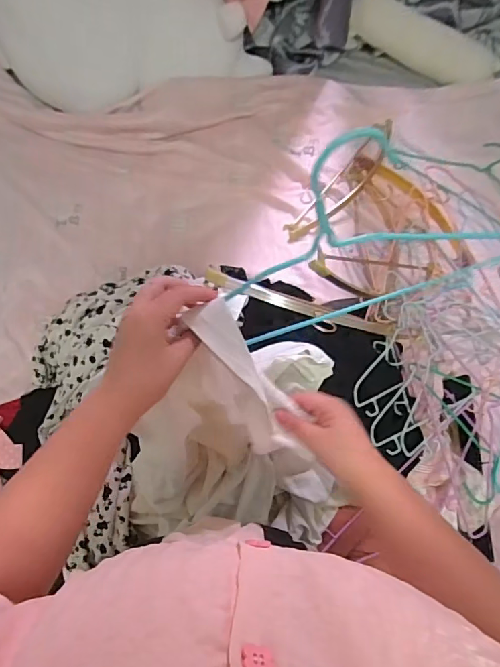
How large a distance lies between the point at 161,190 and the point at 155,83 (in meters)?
0.239

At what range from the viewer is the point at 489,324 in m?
1.010

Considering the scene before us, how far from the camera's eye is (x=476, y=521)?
0.783 meters

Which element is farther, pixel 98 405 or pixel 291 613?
pixel 98 405

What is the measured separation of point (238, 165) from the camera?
1200 millimetres

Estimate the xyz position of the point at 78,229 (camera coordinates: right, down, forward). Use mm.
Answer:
(-398, -222, 1073)

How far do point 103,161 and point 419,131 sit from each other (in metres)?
0.727

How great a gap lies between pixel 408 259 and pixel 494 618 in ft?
2.730

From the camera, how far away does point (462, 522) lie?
0.795 meters

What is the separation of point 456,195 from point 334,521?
0.781 meters

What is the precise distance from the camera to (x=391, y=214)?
112.9 cm

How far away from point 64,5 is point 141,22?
0.154 meters

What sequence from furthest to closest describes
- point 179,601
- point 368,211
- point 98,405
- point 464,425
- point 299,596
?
1. point 368,211
2. point 464,425
3. point 98,405
4. point 299,596
5. point 179,601

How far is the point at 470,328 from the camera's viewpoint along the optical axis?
3.326ft

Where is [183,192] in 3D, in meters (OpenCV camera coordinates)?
(-0.166, -0.309, 1.150)

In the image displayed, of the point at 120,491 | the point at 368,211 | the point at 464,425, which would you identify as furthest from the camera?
the point at 368,211

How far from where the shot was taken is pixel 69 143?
1.147 meters

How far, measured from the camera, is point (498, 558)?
0.768 metres

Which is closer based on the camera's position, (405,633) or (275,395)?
(405,633)

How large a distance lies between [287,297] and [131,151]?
55.1 cm

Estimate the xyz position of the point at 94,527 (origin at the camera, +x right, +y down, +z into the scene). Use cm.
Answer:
(-25.3, 31.7, 67.2)

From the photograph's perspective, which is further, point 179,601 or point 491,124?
point 491,124

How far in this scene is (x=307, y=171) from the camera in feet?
3.906
